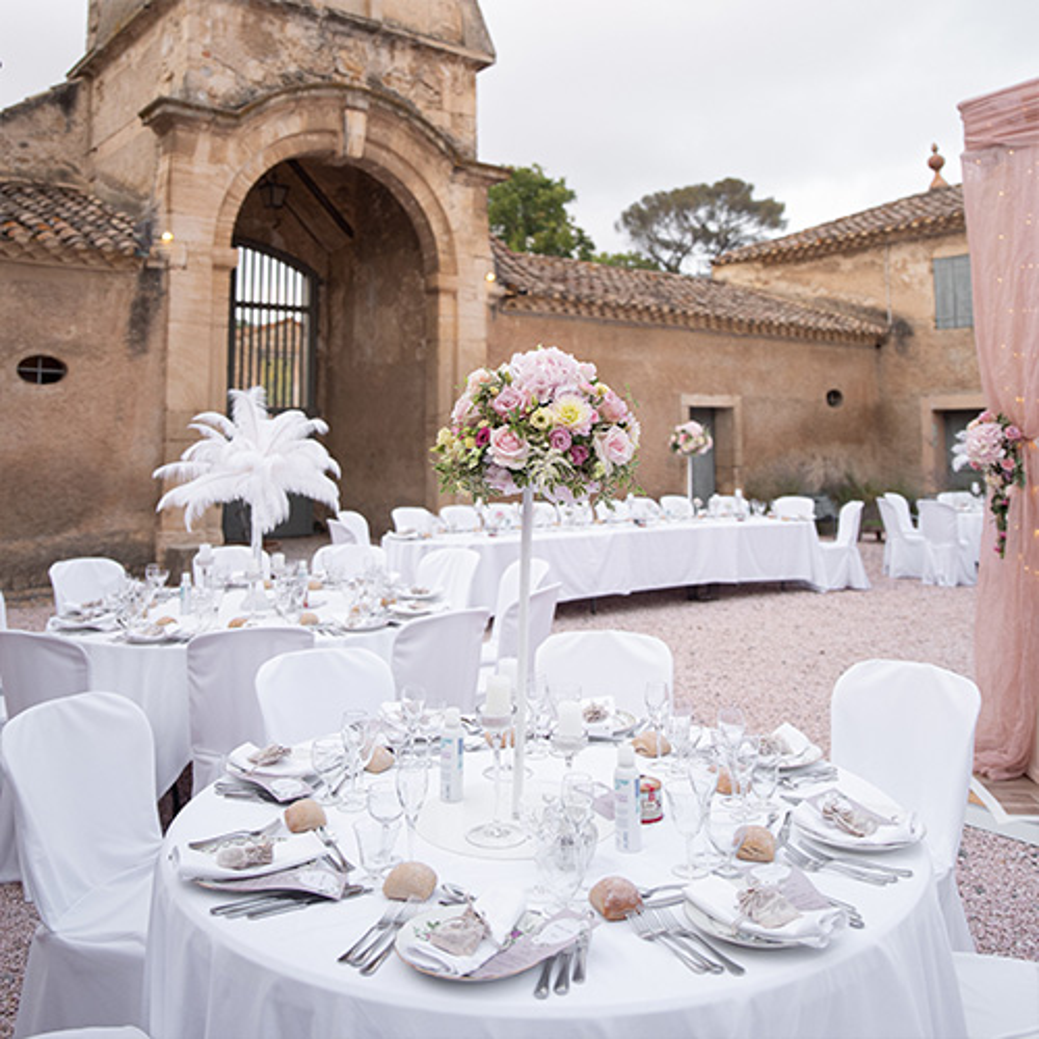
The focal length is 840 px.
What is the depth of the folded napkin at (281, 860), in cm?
163.7
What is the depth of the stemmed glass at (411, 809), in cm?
165.5
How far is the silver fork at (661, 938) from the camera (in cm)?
141.1
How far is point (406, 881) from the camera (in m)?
1.55
